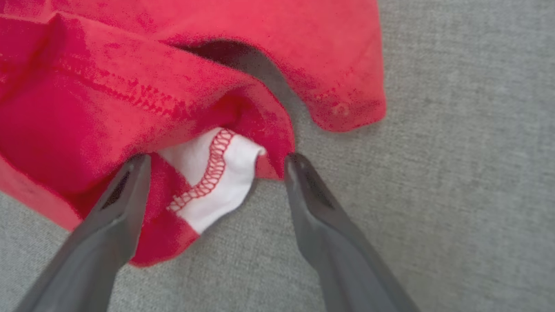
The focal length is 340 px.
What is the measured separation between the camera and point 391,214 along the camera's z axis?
0.10 m

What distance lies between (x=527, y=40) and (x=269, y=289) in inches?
4.11

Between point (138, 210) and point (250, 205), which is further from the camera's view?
point (250, 205)

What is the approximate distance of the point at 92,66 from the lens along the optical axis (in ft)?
0.28

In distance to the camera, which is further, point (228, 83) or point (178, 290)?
point (178, 290)

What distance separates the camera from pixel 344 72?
8.6 cm

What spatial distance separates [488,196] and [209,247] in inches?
3.19

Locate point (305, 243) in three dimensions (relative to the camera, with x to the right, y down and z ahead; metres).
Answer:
(0.006, 0.021, 0.086)

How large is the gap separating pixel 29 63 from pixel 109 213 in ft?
0.18

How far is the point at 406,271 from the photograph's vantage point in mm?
98

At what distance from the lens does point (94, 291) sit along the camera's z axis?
6.5cm

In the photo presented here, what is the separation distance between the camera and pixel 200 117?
0.09 meters

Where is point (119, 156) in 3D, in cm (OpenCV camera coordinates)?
(-4.5, 0.0, 9.1)

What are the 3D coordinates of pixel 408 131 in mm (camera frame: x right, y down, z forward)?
(38, -7, 105)

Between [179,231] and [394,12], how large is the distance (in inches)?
3.96

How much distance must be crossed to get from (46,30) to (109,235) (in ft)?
0.20

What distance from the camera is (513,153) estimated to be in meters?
0.10

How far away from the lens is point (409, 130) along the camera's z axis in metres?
0.10

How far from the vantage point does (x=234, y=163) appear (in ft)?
0.33

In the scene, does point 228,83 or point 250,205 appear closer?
point 228,83

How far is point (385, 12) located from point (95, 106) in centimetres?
9.7
